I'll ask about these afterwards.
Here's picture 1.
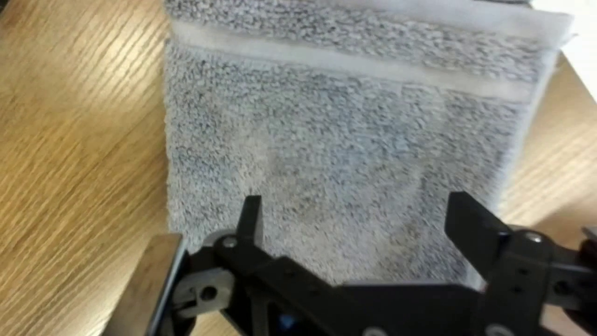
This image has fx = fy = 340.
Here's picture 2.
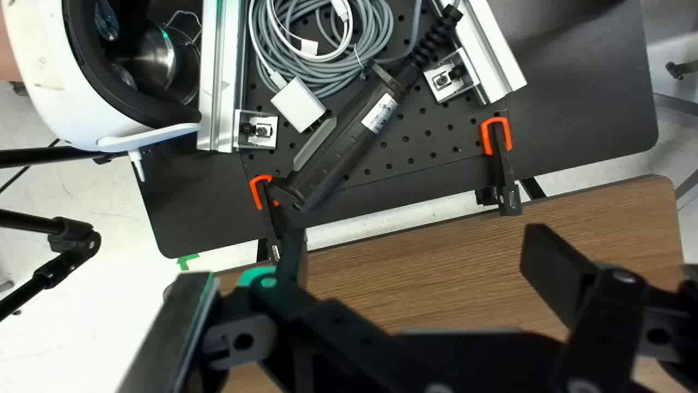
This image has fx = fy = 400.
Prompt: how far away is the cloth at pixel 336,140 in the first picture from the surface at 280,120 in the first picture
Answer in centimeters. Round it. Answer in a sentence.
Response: From the surface at 280,120 in the first picture to the cloth at pixel 336,140 in the first picture it is 3 cm.

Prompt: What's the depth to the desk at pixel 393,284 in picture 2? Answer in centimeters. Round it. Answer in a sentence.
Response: Seen from the camera, the desk at pixel 393,284 in picture 2 lies at a depth of 50 cm.

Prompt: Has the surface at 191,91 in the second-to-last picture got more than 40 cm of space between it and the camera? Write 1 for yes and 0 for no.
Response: 0

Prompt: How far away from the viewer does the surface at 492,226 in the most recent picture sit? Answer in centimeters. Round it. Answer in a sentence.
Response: The picture puts the surface at 492,226 in the most recent picture at a depth of 48 cm.

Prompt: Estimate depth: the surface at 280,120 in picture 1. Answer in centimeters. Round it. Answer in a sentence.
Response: In camera coordinates, the surface at 280,120 in picture 1 has a depth of 19 cm.

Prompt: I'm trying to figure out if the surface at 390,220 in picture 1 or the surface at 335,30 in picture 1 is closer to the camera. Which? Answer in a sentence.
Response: From the camera's viewpoint, the closer of the surface at 390,220 in picture 1 and the surface at 335,30 in picture 1 is the surface at 335,30 in picture 1.

